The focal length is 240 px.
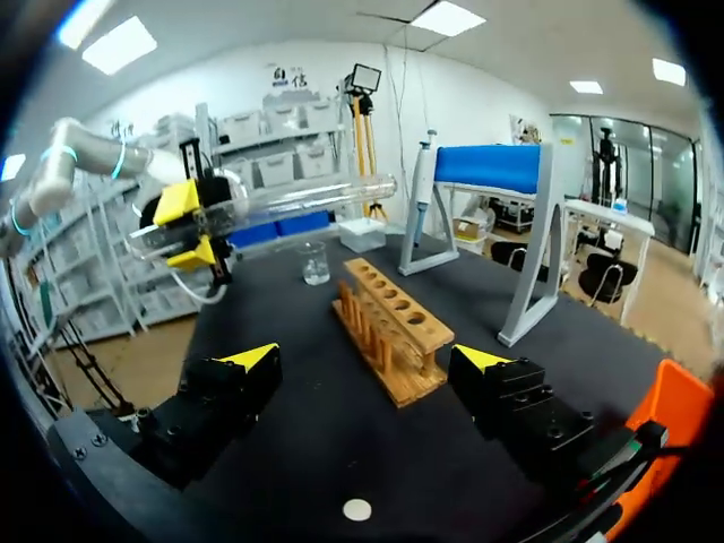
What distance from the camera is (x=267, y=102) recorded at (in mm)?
1812

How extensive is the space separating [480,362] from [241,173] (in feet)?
6.11

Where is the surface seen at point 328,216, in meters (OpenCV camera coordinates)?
(-0.329, -0.408, 2.013)

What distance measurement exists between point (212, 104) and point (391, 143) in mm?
2037

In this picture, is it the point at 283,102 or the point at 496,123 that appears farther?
the point at 496,123

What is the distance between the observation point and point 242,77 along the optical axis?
5.264ft

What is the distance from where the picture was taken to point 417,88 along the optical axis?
2365mm

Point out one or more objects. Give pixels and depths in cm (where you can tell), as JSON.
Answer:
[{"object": "held tube", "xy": [272, 206], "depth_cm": 14.4}, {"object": "small beaker", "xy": [316, 261]}, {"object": "rack", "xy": [389, 329]}]

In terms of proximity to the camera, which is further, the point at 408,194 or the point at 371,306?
the point at 408,194

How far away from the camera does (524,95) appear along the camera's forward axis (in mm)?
3076

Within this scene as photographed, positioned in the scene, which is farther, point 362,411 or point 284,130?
point 284,130

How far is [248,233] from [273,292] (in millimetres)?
1386

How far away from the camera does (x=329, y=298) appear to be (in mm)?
474

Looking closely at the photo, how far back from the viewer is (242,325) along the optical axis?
0.41 m

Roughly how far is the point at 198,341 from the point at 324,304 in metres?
0.27

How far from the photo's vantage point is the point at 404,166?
2.65 metres

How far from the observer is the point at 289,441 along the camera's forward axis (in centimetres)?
19.5

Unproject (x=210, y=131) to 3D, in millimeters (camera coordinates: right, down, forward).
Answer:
(-1358, -1151, 1511)
